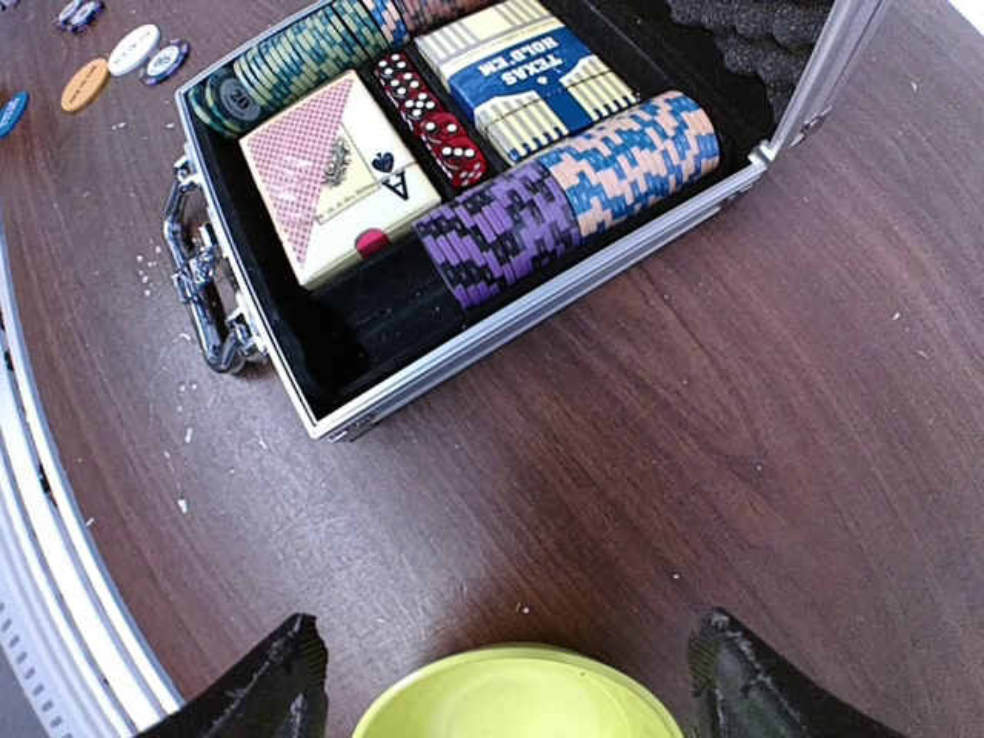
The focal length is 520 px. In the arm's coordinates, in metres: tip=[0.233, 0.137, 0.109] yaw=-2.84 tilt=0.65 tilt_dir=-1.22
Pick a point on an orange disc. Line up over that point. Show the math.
Orange disc: at (83, 88)
Going straight down, the gripper lands at: (518, 568)
Error right in the image ≈ -0.314 m
Error up in the image ≈ 0.299 m
Image right, in the arm's axes = (cos(yaw), sin(yaw)) = (cos(-2.84), sin(-2.84)) = (-0.955, -0.297)
Image up, in the arm's axes = (-sin(yaw), cos(yaw)) = (0.297, -0.955)
Move = error right × image right + error up × image up = -0.314 × (-0.955, -0.297) + 0.299 × (0.297, -0.955) = (0.389, -0.192) m
New position = tip + move = (0.233, 0.137) + (0.389, -0.192) = (0.622, -0.055) m
Length of the move = √(0.389² + (-0.192)²) = 0.434 m
Lined up before moving (within 0.02 m)? 0.434 ≥ 0.02, so no
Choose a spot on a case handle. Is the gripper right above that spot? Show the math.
Case handle: at (226, 342)
Going straight down, the gripper lands at: (518, 568)
Error right in the image ≈ -0.117 m
Error up in the image ≈ 0.088 m
Image right, in the arm's axes = (cos(yaw), sin(yaw)) = (cos(-2.84), sin(-2.84)) = (-0.955, -0.297)
Image up, in the arm's axes = (-sin(yaw), cos(yaw)) = (0.297, -0.955)
Move = error right × image right + error up × image up = -0.117 × (-0.955, -0.297) + 0.088 × (0.297, -0.955) = (0.138, -0.049) m
New position = tip + move = (0.233, 0.137) + (0.138, -0.049) = (0.371, 0.088) m
Length of the move = √(0.138² + (-0.049)²) = 0.146 m
Lined up (within 0.02 m)? 0.146 ≥ 0.02, so no
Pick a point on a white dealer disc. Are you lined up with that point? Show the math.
White dealer disc: at (139, 45)
Going straight down, the gripper lands at: (518, 568)
Error right in the image ≈ -0.265 m
Error up in the image ≈ 0.323 m
Image right, in the arm's axes = (cos(yaw), sin(yaw)) = (cos(-2.84), sin(-2.84)) = (-0.955, -0.297)
Image up, in the arm's axes = (-sin(yaw), cos(yaw)) = (0.297, -0.955)
Move = error right × image right + error up × image up = -0.265 × (-0.955, -0.297) + 0.323 × (0.297, -0.955) = (0.349, -0.230) m
New position = tip + move = (0.233, 0.137) + (0.349, -0.230) = (0.582, -0.093) m
Length of the move = √(0.349² + (-0.230)²) = 0.418 m
Lined up (within 0.02 m)? 0.418 ≥ 0.02, so no
